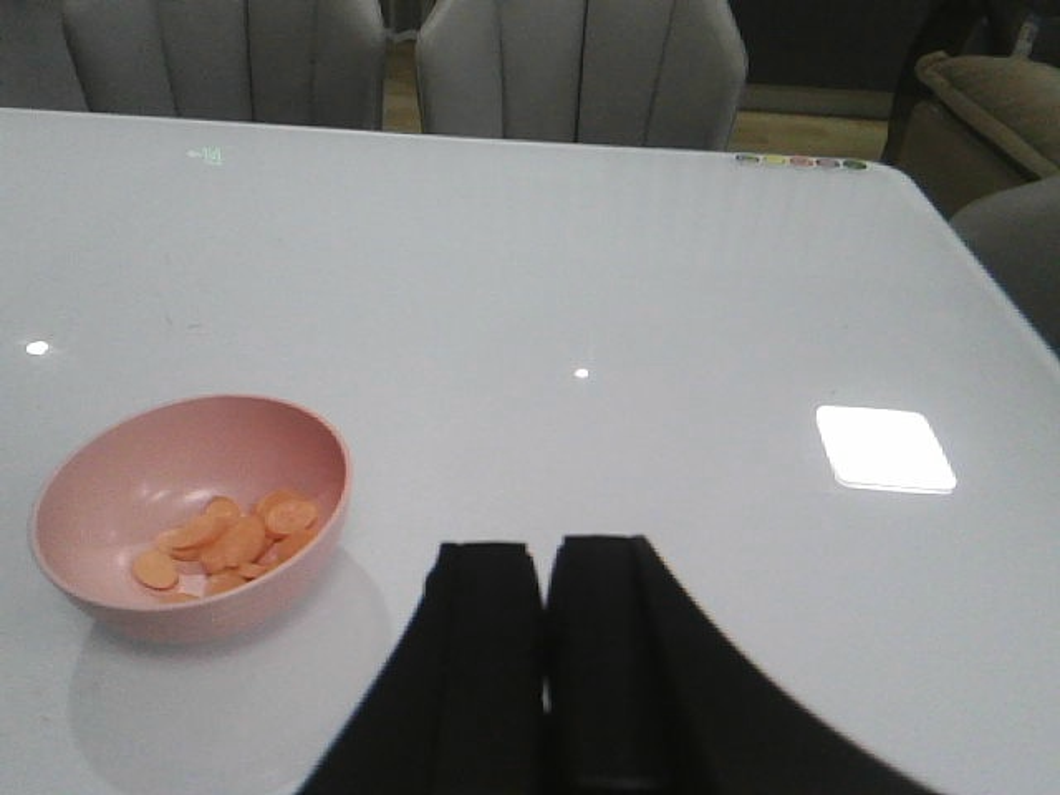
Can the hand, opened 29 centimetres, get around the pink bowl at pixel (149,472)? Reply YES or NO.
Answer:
YES
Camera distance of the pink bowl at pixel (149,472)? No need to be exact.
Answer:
The pink bowl at pixel (149,472) sits about 40 centimetres away.
